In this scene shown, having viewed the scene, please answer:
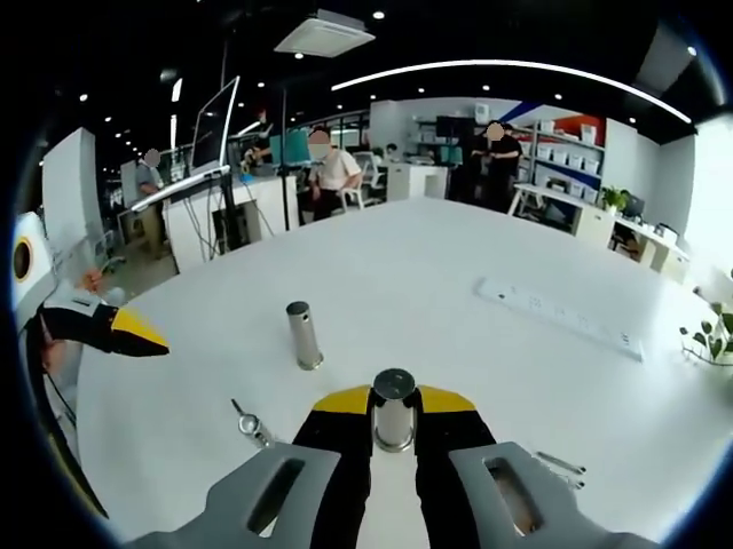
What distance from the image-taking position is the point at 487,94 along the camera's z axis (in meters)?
3.914

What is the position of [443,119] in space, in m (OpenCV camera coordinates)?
(1.043, -2.660, 3.302)

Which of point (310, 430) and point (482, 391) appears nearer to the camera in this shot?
point (310, 430)

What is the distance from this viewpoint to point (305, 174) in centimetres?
208.5

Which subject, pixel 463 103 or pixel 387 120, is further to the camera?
pixel 387 120

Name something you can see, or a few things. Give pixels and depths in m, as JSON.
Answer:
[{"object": "held metal pin", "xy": [392, 428], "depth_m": 0.118}, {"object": "white power strip", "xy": [560, 311], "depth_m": 0.283}, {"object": "bare metal pin", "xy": [302, 335], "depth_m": 0.191}, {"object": "white table", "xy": [457, 262], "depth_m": 0.411}]

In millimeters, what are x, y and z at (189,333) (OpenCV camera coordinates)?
(-240, 68, 227)

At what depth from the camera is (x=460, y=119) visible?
3193 millimetres

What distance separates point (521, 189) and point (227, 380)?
3.058 meters

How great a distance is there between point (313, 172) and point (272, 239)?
190.2 cm

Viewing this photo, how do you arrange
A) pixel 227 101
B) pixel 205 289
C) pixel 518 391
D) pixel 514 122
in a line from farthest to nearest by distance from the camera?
pixel 514 122
pixel 227 101
pixel 205 289
pixel 518 391

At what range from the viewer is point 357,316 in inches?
10.99

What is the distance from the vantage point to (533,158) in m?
3.804

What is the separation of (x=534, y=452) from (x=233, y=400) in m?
0.255

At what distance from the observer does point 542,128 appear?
3.493 metres

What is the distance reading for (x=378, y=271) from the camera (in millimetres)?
376

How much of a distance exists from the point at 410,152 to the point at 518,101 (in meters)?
2.964

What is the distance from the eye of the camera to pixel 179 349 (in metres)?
0.202
